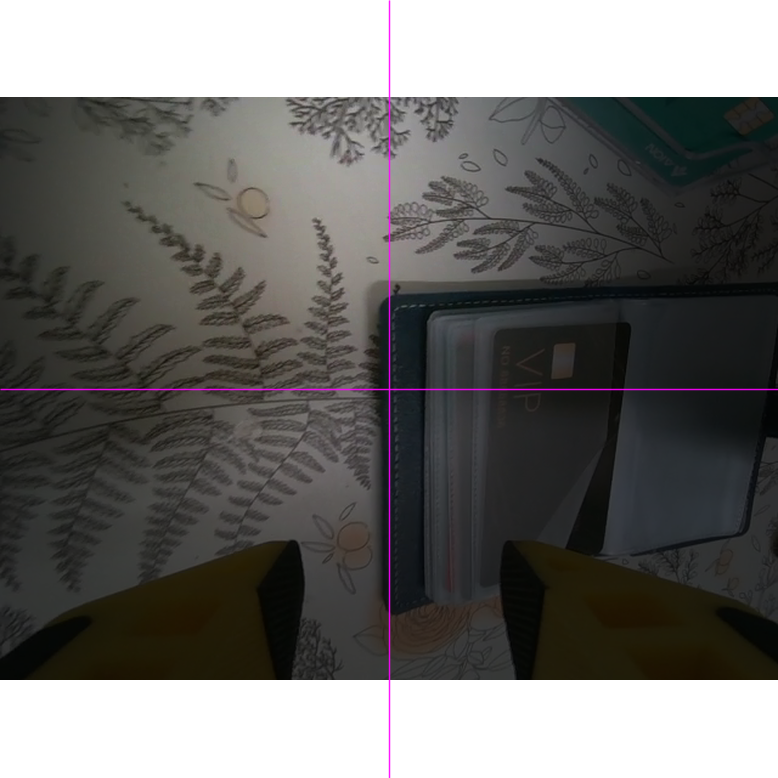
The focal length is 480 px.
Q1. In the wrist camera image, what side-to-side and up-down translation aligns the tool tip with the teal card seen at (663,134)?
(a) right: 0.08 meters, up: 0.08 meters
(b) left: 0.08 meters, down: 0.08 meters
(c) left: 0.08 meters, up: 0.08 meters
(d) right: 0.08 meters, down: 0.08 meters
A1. (a) right: 0.08 meters, up: 0.08 meters

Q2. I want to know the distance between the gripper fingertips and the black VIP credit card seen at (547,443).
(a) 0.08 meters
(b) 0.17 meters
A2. (a) 0.08 meters

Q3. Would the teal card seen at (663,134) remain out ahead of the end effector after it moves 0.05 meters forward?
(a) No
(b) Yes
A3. (b) Yes

